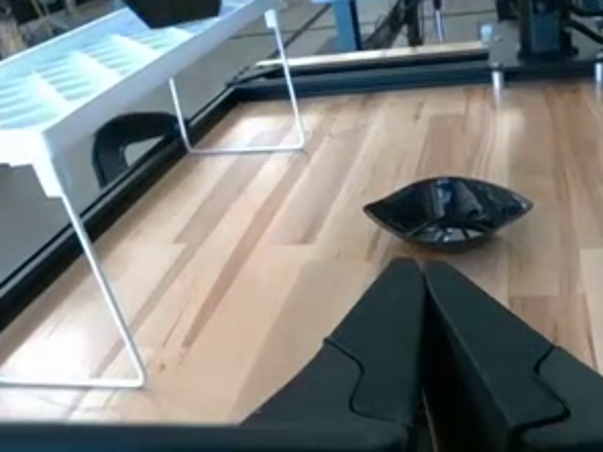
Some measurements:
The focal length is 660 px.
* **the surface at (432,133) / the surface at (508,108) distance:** 8.8 cm.
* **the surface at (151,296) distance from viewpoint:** 46.4 cm.
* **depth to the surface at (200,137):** 72.0 cm.
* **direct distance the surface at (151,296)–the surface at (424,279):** 38.8 cm.
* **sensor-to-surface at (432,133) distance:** 62.5 cm.
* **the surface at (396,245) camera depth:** 46.2 cm.
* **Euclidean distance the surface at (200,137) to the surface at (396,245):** 32.9 cm.
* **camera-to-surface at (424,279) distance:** 9.6 cm.
